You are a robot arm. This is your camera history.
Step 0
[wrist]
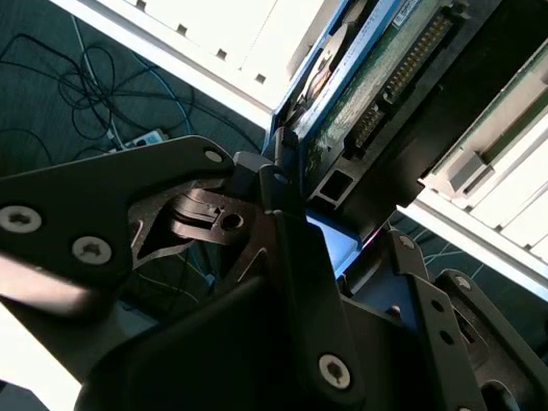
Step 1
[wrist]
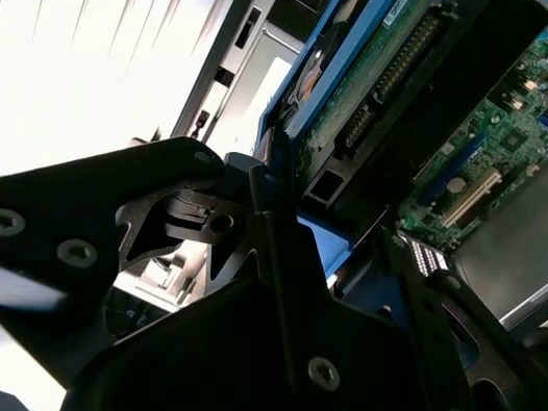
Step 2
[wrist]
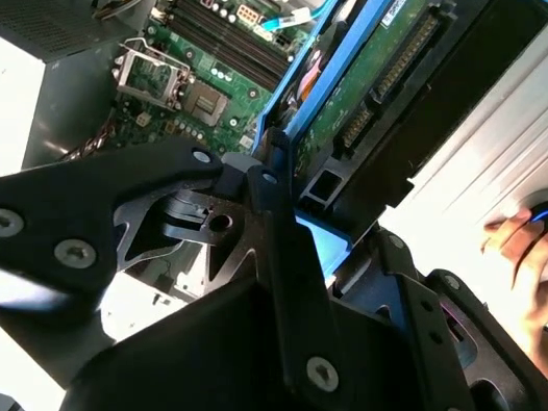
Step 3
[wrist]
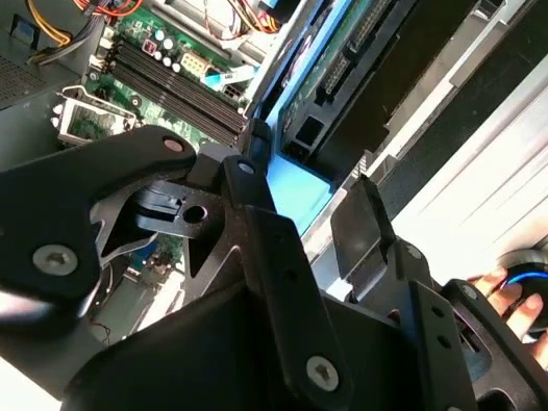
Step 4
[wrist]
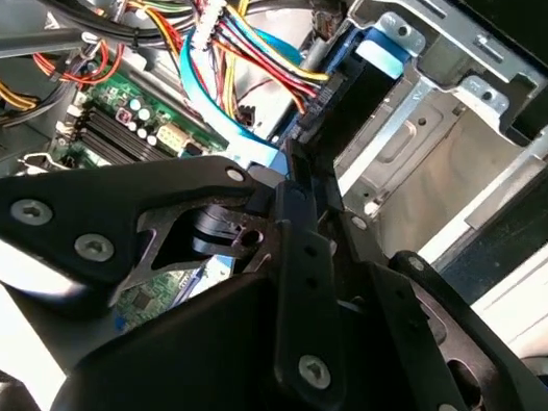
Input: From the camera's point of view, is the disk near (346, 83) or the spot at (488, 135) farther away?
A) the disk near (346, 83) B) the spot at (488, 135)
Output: B)
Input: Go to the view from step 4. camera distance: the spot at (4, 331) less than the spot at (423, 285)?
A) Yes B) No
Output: A)
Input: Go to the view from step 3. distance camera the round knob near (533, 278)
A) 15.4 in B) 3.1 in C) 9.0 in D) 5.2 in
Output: A)
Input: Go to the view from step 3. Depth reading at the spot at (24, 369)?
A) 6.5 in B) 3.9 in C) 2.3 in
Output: C)
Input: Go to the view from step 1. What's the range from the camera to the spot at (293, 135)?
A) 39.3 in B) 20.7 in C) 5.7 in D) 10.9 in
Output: C)
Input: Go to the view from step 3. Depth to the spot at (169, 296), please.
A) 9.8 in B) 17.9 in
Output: B)
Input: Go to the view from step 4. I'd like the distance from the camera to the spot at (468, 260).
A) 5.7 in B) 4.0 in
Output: A)
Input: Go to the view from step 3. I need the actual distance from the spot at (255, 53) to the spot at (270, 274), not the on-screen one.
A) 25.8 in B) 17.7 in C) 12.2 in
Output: C)
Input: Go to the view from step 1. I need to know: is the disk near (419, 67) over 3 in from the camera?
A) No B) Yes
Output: B)
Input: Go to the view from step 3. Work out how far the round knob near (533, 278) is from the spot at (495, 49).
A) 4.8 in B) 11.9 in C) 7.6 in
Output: B)
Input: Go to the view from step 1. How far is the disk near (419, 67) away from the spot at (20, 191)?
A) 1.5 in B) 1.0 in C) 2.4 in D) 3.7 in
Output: D)
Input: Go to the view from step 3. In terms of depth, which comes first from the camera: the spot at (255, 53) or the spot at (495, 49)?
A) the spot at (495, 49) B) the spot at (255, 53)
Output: A)
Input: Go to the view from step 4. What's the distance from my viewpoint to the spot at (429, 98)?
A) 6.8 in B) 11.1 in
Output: B)
